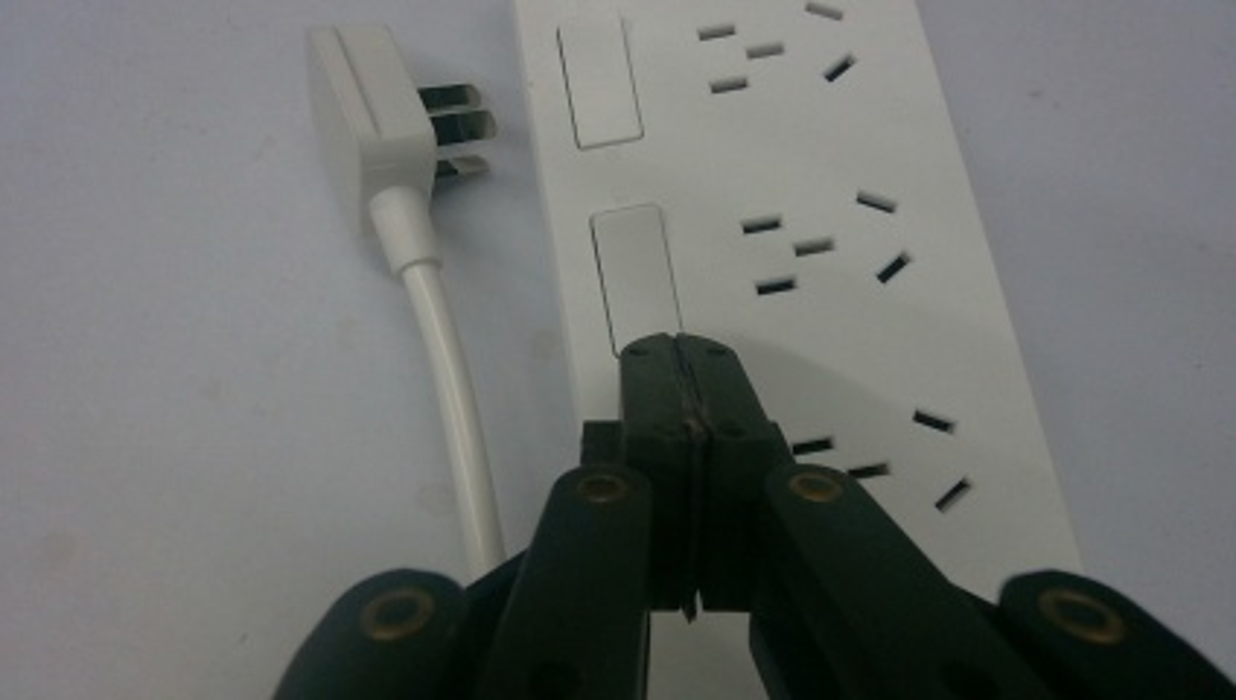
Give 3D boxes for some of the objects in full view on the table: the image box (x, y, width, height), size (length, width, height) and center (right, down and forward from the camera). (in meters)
1. white power plug: [306, 26, 198, 549], [0.109, 0.035, 0.038], [-0.041, -0.011, 0.132] m

